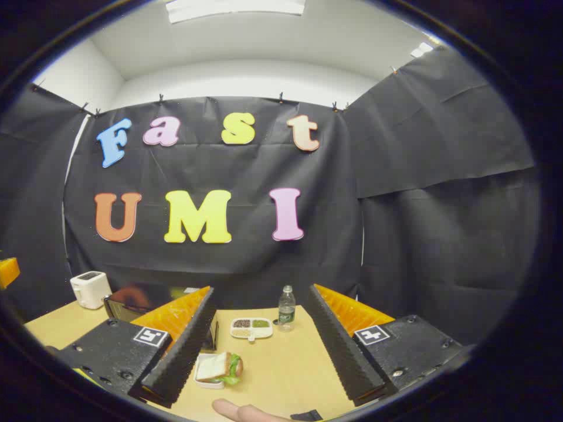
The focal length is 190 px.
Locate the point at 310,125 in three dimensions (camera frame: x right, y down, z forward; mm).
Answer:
(216, -657, 1159)

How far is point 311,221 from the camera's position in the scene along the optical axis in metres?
1.05

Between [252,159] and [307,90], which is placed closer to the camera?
[252,159]

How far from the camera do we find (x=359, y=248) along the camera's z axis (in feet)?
3.50

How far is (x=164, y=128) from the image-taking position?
88.8 centimetres

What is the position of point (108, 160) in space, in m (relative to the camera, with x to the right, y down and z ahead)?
(-0.984, -0.349, 0.711)

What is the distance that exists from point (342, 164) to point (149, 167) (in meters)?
1.17

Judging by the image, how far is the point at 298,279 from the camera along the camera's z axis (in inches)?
38.53

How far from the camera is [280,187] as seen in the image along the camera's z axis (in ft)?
3.42

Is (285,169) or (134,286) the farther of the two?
(285,169)

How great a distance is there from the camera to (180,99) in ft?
3.10

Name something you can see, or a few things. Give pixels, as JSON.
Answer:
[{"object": "small white tray", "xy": [213, 385]}]

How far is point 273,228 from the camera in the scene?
0.99 metres

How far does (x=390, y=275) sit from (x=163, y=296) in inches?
40.10

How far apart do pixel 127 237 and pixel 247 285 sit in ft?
2.31

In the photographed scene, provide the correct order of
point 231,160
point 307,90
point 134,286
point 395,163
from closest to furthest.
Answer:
point 134,286 < point 395,163 < point 231,160 < point 307,90

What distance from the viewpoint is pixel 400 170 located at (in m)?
0.79

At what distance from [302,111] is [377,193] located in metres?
0.81
